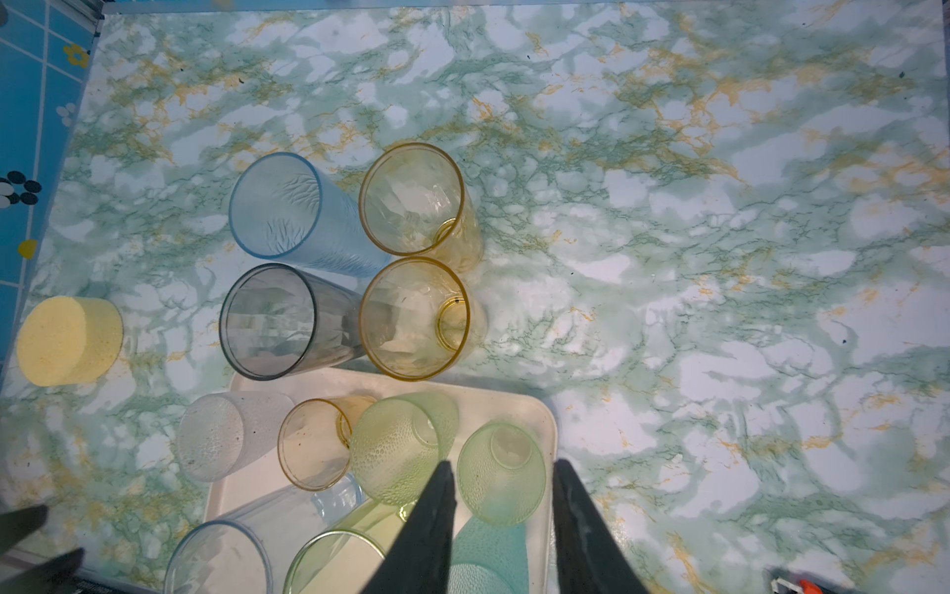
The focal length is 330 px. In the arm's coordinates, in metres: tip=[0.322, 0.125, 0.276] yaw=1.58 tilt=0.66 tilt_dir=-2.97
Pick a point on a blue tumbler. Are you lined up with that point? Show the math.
Blue tumbler: pixel (274, 206)
Going straight down, the gripper lands at: (527, 386)
Offset right in the picture: about -0.218 m
Offset up in the picture: about 0.153 m
Picture right, in the arm's axes = (cos(yaw), sin(yaw)) = (cos(1.58), sin(1.58)) = (-0.009, 1.000)
Picture up, in the arm's axes = (-sin(yaw), cos(yaw)) = (-1.000, -0.009)
Move = offset right * picture right + offset up * picture up = -0.218 * (-0.009, 1.000) + 0.153 * (-1.000, -0.009) = (-0.151, -0.219) m
New position = tip + move = (0.322, 0.125) + (-0.151, -0.219) = (0.171, -0.094) m
Distance to move = sqrt((-0.151)^2 + (-0.219)^2) = 0.266 m
Lined up (within 0.02 m)? 0.266 >= 0.02, so no
